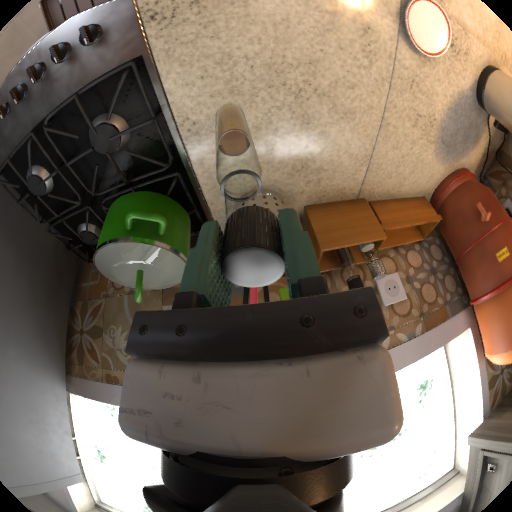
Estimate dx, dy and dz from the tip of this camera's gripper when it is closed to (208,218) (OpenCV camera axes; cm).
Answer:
(-12.7, -8.9, 40.8)

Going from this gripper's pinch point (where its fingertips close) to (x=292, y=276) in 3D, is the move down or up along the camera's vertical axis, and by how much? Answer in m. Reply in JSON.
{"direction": "down", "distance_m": 0.020}

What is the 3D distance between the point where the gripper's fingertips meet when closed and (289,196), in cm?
33.0

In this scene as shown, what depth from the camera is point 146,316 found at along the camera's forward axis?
7.2 cm

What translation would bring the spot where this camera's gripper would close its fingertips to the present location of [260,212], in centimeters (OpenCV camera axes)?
(0.4, -1.3, -1.4)

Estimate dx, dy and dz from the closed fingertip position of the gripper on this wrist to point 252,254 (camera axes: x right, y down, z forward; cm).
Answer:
(0.0, 1.1, -2.9)

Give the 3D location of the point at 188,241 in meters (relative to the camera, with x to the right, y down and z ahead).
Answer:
(-0.143, -0.031, 0.419)

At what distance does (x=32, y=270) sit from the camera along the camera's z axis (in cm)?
37.0

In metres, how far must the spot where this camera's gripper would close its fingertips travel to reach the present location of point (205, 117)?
0.240

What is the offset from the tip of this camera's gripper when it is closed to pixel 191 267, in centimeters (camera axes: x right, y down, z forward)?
(-2.9, 1.7, -3.6)

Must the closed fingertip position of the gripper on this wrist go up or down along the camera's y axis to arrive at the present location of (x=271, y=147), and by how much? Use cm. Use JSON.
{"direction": "up", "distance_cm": 17.4}

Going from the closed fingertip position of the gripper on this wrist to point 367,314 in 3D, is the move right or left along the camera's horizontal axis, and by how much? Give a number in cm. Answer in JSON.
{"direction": "right", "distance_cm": 3.7}

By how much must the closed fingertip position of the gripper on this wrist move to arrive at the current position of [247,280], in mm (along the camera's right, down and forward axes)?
(-3, 26, -13)

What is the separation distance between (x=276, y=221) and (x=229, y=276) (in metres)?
0.043

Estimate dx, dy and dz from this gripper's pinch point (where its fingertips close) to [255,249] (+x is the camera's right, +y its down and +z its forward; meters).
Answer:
(0.001, 0.009, -0.032)

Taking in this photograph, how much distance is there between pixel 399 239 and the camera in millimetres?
521

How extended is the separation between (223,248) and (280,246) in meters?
0.031

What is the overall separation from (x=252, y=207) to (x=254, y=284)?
46 mm

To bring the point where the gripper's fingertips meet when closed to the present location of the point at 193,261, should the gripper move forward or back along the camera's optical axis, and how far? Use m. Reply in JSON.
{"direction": "back", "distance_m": 0.033}

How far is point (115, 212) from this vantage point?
12.84 inches
